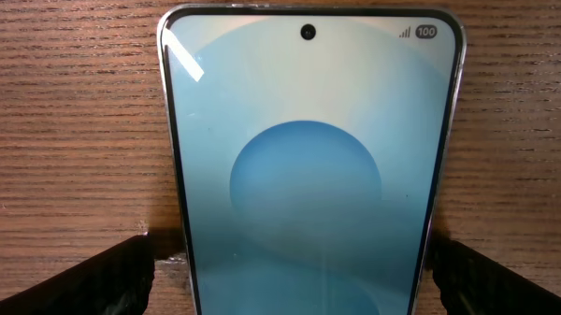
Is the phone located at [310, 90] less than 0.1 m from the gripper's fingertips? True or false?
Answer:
True.
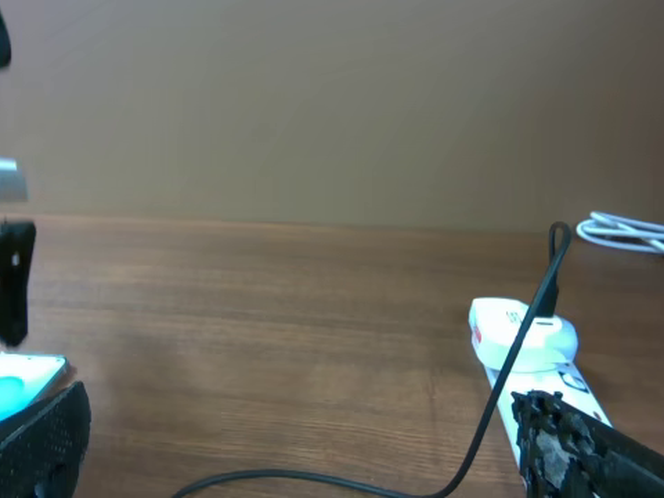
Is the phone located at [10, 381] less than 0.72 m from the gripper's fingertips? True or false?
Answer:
True.
